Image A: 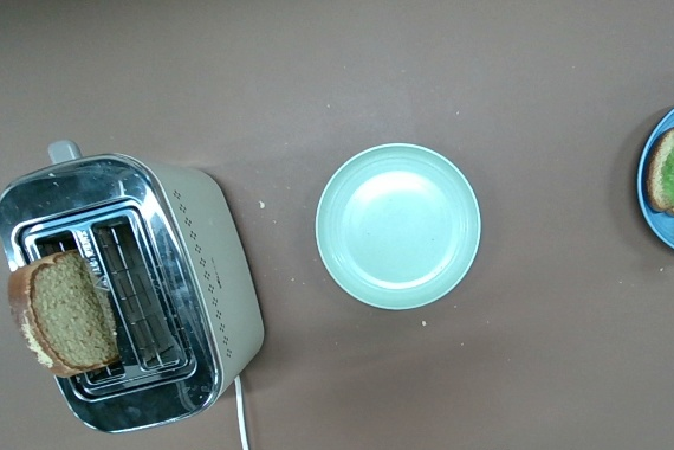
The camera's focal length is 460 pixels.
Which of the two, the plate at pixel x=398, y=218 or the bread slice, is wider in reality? the plate
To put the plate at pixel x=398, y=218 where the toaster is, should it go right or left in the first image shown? left
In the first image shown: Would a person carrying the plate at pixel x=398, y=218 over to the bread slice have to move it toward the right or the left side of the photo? left
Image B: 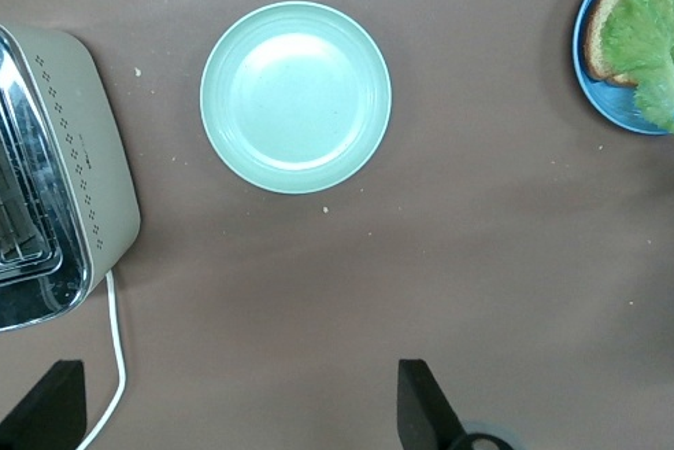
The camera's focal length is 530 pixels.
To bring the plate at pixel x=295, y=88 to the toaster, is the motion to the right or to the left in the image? left
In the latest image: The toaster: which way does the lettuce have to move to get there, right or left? left
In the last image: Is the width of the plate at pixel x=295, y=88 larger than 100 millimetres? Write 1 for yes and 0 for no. 1
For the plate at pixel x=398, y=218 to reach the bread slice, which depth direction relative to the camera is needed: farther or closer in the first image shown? closer
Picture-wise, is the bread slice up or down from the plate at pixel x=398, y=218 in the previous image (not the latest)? down
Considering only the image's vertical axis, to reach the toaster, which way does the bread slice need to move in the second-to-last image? up
